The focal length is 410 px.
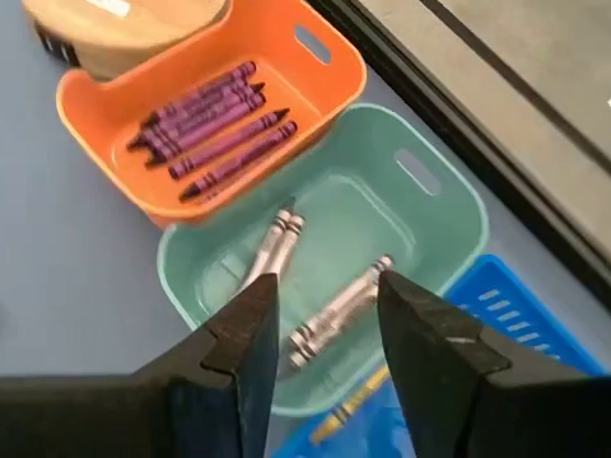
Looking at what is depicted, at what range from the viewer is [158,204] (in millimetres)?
244

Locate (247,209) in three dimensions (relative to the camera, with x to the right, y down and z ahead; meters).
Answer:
(-0.033, -0.011, 0.231)

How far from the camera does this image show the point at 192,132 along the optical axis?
10.26 inches

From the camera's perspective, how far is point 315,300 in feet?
0.80

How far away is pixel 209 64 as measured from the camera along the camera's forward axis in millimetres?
272

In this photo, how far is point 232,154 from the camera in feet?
0.87

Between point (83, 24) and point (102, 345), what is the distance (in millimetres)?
190

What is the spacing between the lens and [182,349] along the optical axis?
0.07 m

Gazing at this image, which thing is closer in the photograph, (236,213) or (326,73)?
(236,213)

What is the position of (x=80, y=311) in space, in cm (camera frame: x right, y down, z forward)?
(-12.0, 4.4, 21.6)

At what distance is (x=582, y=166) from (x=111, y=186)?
1715 mm

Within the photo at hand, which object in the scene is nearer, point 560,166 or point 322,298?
point 322,298

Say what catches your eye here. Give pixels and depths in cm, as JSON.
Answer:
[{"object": "orange tray", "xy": [322, 69], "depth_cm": 26.5}, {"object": "green tray", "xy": [443, 210], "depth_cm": 24.0}]

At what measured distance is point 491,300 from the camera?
225 millimetres

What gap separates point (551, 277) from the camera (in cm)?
28.6

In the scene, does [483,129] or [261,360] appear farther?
[483,129]

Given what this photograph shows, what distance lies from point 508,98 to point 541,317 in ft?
5.29

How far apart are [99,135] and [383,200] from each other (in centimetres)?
17.6
